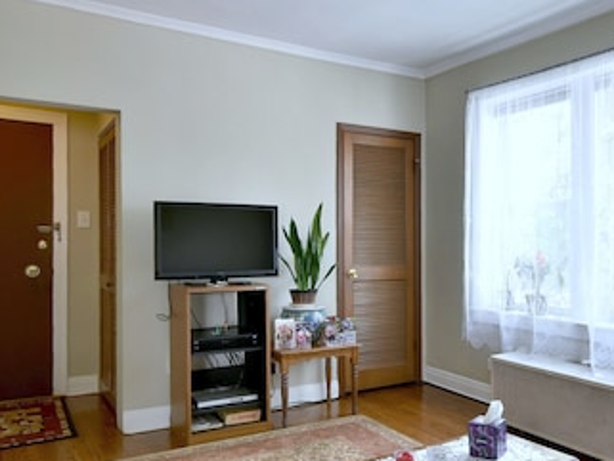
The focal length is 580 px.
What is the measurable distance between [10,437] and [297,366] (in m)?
1.77

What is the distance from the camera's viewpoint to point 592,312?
308cm

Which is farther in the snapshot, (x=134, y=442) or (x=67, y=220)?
(x=67, y=220)

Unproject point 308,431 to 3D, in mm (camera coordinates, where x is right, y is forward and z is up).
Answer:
(32, 3657, -1260)

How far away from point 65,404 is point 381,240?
2.61m

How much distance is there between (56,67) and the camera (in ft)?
12.1

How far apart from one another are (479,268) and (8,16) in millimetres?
3265

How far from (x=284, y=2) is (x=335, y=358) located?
2.50 meters

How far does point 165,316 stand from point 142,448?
808mm

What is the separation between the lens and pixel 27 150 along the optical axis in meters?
4.74

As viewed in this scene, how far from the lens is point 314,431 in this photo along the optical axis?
3652 millimetres

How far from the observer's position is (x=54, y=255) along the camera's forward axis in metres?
4.80

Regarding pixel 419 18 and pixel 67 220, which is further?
pixel 67 220

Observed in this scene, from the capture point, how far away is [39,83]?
3.67m

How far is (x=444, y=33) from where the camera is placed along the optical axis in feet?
13.0

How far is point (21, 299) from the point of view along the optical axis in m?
4.73

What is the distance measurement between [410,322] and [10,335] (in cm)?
300

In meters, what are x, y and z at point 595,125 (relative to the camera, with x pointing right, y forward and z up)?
(1.68, 3.13, 0.61)

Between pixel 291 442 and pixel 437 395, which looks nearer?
pixel 291 442

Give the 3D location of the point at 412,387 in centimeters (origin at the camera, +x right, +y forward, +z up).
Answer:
(88, 466, -129)

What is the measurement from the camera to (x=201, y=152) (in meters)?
4.03
